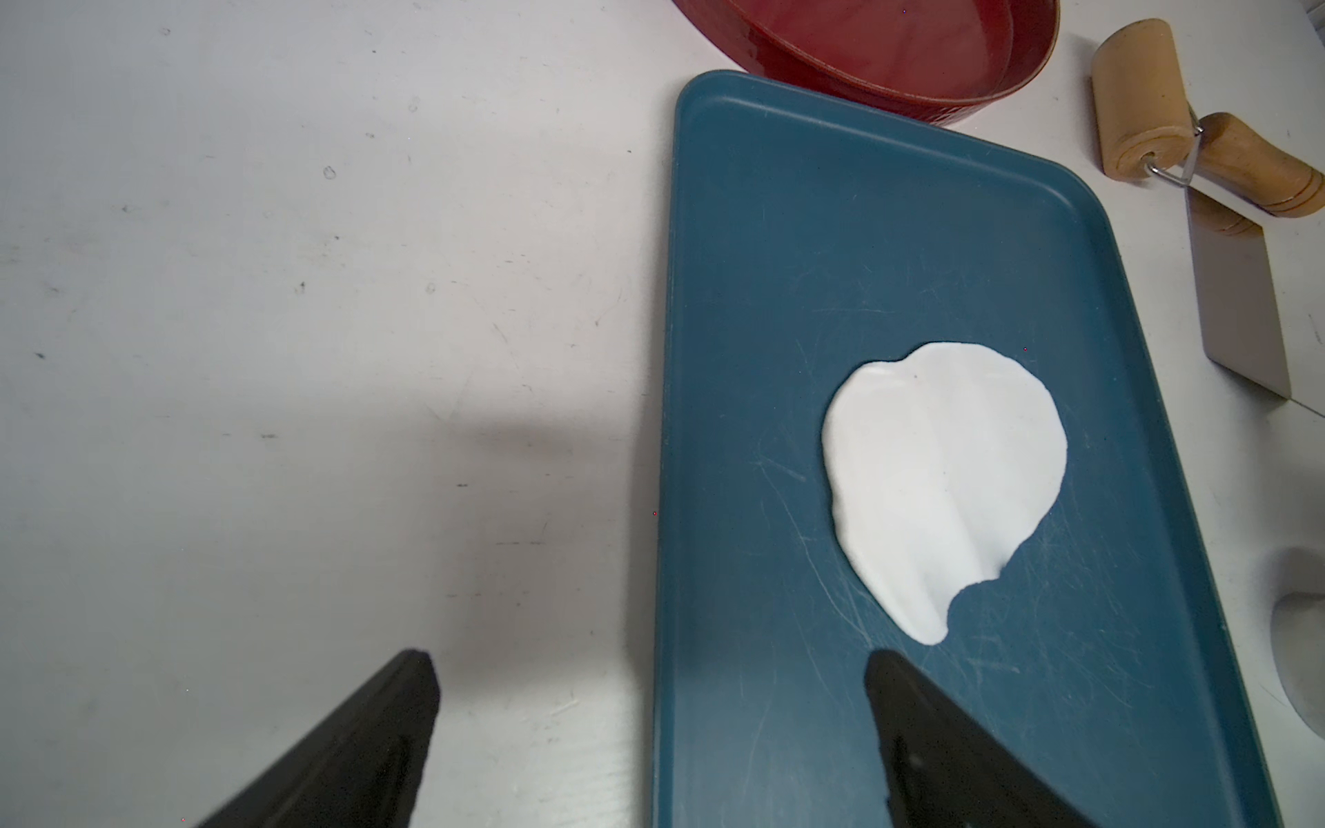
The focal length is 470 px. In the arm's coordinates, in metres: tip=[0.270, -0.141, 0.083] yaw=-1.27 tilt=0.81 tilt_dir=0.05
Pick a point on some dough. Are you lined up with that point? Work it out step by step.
Dough: pixel (945, 441)
Spot straight below the gripper: (601, 626)
Offset right in the image ≈ 0.149 m
Offset up in the image ≈ 0.068 m
Image right, in the arm's axes = (cos(yaw), sin(yaw)) = (cos(-1.27), sin(-1.27)) = (0.296, -0.955)
Image up, in the arm's axes = (-sin(yaw), cos(yaw)) = (0.955, 0.296)
Move = offset right × image right + offset up × image up = 0.149 × (0.296, -0.955) + 0.068 × (0.955, 0.296) = (0.109, -0.122) m
New position = tip + move = (0.270, -0.141) + (0.109, -0.122) = (0.379, -0.263) m
Length of the move = √(0.109² + (-0.122)²) = 0.164 m
Lined up (within 0.02 m)? 0.164 ≥ 0.02, so no
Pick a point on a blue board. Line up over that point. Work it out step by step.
Blue board: pixel (867, 234)
Spot straight below the gripper: (601, 626)
Offset right in the image ≈ 0.127 m
Offset up in the image ≈ 0.168 m
Image right, in the arm's axes = (cos(yaw), sin(yaw)) = (cos(-1.27), sin(-1.27)) = (0.296, -0.955)
Image up, in the arm's axes = (-sin(yaw), cos(yaw)) = (0.955, 0.296)
Move = offset right × image right + offset up × image up = 0.127 × (0.296, -0.955) + 0.168 × (0.955, 0.296) = (0.198, -0.072) m
New position = tip + move = (0.270, -0.141) + (0.198, -0.072) = (0.468, -0.213) m
Length of the move = √(0.198² + (-0.072)²) = 0.211 m
Lined up to begin with (within 0.02 m)? 0.211 ≥ 0.02, so no
